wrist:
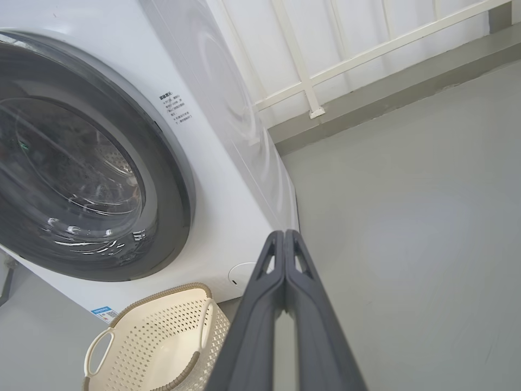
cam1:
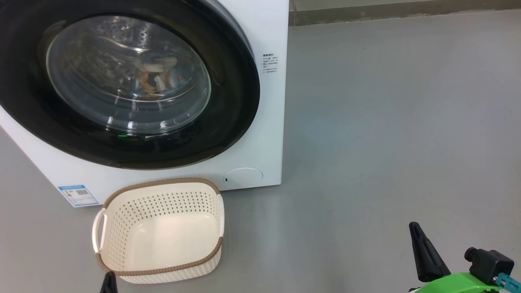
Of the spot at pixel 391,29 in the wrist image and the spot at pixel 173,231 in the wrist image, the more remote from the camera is the spot at pixel 391,29 in the wrist image.
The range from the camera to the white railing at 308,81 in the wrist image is 106.1 cm.
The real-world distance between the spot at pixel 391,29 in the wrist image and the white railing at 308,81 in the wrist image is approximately 37.3 cm.
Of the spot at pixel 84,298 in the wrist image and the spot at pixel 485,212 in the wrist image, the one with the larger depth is the spot at pixel 84,298 in the wrist image.
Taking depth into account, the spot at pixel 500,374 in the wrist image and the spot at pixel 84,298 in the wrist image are 84.7 cm apart.
